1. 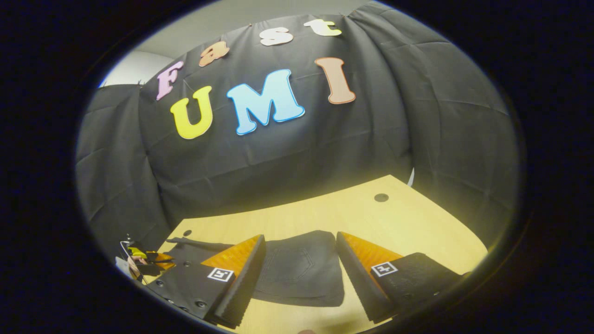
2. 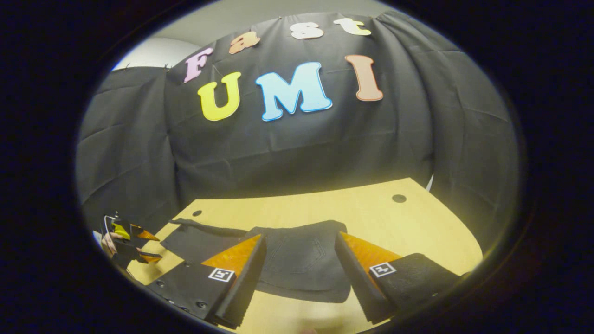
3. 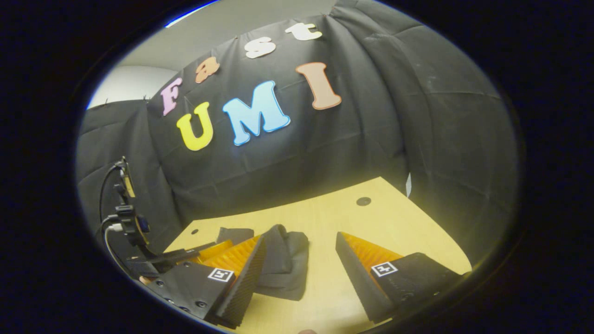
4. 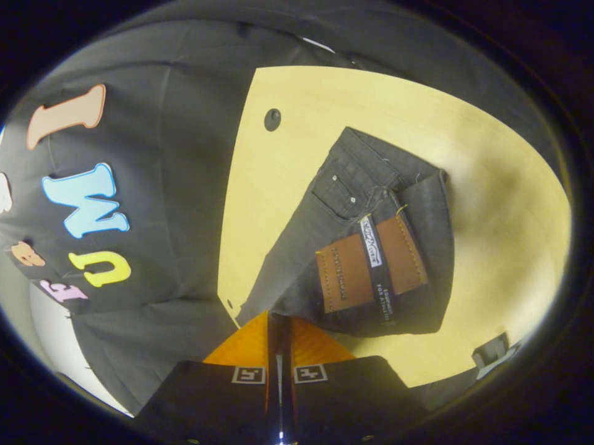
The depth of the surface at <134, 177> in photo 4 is 0.481 metres.
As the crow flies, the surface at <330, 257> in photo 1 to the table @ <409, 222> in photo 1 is 0.246 metres.
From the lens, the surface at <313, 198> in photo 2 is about 0.507 metres away.
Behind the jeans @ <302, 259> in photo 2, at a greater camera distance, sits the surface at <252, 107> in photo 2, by 0.369 metres.
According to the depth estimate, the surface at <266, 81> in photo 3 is 0.626 metres from the camera.
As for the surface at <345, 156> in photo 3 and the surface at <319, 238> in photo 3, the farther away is the surface at <345, 156> in photo 3.
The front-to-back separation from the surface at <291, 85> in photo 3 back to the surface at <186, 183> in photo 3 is 0.149 metres.
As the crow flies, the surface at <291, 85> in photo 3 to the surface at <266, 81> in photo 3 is 0.135 metres.
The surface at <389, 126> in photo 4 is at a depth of 0.182 metres.
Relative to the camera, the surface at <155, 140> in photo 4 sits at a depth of 0.456 metres.
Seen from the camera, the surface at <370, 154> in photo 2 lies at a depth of 0.613 metres.
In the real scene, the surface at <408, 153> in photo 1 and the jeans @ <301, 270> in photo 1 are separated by 0.832 metres, point to point.
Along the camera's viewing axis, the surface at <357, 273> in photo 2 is 0.074 metres out.
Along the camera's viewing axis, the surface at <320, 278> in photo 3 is 0.242 metres out.
